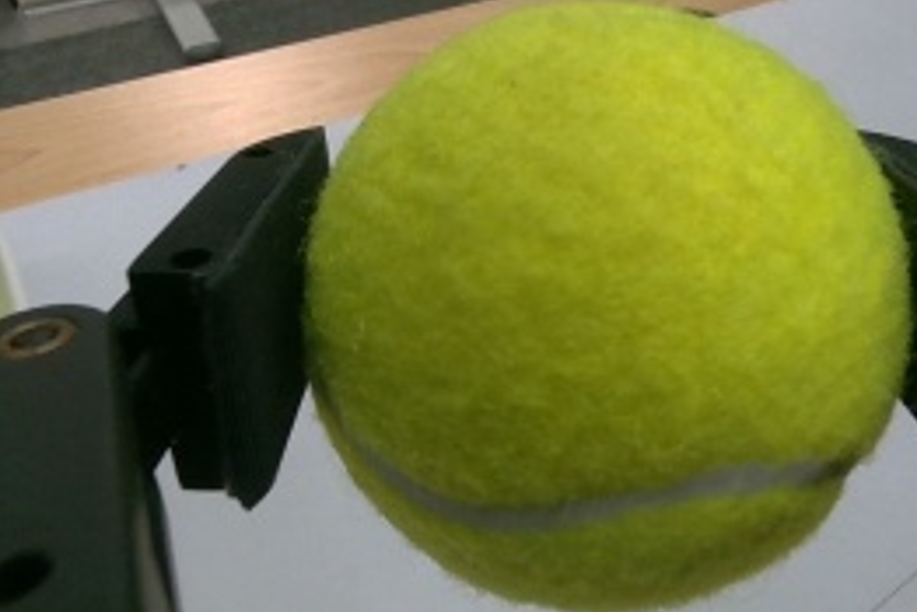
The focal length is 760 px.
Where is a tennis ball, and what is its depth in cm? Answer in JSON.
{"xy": [610, 323], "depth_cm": 7.0}
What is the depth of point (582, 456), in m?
0.072
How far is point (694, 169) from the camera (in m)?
0.072
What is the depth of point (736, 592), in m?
0.245
